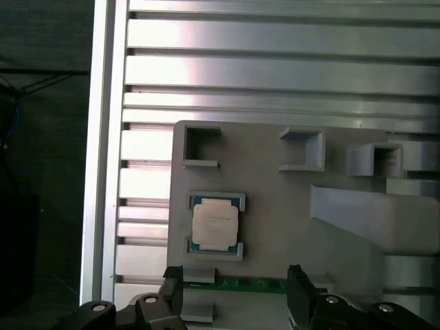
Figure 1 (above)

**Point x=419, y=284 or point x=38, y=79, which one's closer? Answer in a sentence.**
In this photo, of point x=38, y=79 and point x=419, y=284, the one closer to the camera is point x=419, y=284.

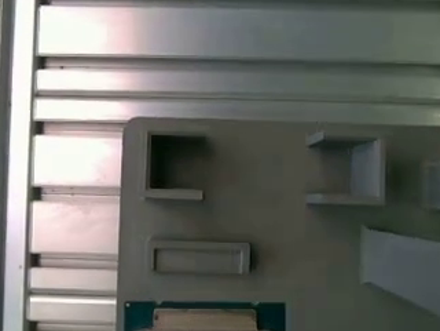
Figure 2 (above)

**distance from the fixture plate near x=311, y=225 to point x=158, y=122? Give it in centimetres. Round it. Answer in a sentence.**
Going straight from the fixture plate near x=311, y=225 to point x=158, y=122 covers 11 centimetres.

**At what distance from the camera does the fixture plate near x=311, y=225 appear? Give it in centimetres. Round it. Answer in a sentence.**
The camera sees the fixture plate near x=311, y=225 at a depth of 32 centimetres.

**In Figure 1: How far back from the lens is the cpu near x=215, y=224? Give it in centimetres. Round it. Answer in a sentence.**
Measured from the camera, the cpu near x=215, y=224 is 26 centimetres away.

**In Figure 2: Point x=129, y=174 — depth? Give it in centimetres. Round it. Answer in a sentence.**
Point x=129, y=174 lies at roughly 32 centimetres from the camera.

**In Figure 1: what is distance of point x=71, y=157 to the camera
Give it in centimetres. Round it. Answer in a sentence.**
The photo places point x=71, y=157 at a depth of 115 centimetres.

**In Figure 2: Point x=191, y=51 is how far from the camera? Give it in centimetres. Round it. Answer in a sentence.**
Relative to the camera, point x=191, y=51 sits at a depth of 33 centimetres.

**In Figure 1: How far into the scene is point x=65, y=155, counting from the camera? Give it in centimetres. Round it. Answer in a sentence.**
The camera is separated from point x=65, y=155 by 115 centimetres.

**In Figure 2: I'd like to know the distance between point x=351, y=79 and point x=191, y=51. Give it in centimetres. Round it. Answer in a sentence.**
As the crow flies, point x=351, y=79 to point x=191, y=51 is 10 centimetres.

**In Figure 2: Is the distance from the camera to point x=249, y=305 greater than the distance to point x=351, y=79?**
No

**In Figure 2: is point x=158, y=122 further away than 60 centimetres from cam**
No

